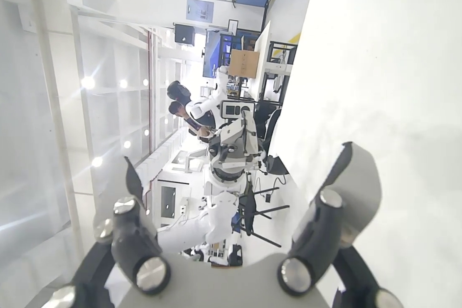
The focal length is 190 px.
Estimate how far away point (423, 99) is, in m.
0.19
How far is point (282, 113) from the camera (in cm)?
66.3
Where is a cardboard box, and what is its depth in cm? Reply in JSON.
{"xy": [243, 62], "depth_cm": 169.2}
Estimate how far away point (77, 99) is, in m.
3.13
